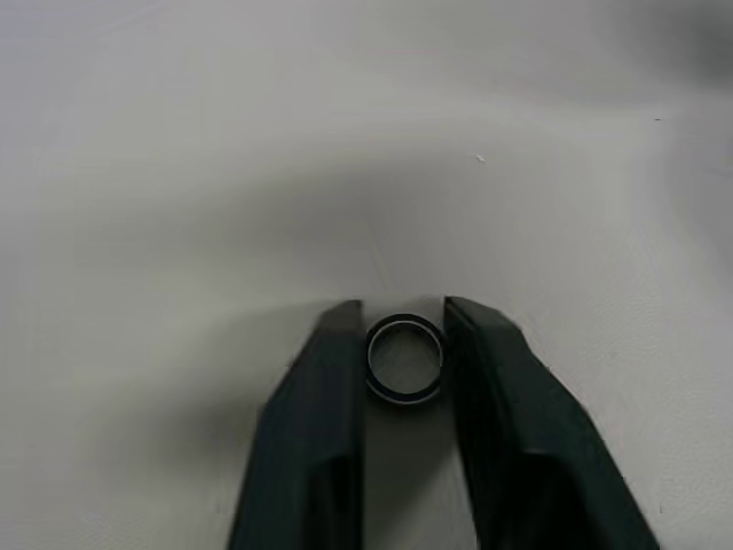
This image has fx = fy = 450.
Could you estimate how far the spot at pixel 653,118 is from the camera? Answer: 5.1 inches
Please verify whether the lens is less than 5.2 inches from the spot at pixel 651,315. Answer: yep
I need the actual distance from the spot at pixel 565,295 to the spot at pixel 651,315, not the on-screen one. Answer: 0.8 inches
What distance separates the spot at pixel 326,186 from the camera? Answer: 4.7 inches
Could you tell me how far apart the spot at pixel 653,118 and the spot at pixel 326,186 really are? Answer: 3.8 inches
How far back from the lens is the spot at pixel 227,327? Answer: 4.0 inches
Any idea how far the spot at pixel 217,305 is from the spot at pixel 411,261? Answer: 1.8 inches
